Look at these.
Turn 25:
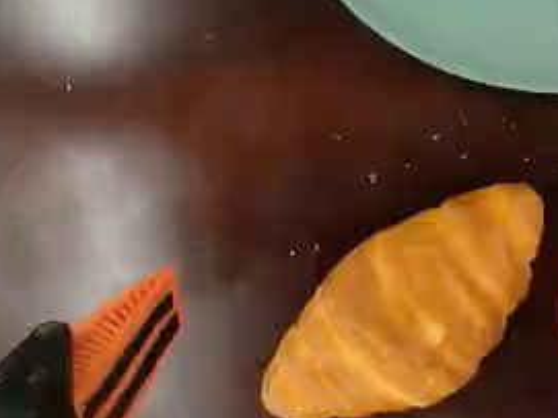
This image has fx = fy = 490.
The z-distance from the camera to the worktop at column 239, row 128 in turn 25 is 25.3 cm.
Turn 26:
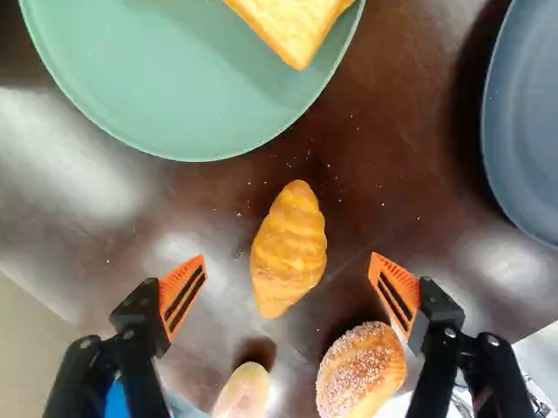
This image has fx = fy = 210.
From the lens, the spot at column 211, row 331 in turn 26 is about 27.1 cm away.
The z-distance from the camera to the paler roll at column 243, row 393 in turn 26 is 24.2 cm.
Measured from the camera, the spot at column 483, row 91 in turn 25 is 20.1 cm away.
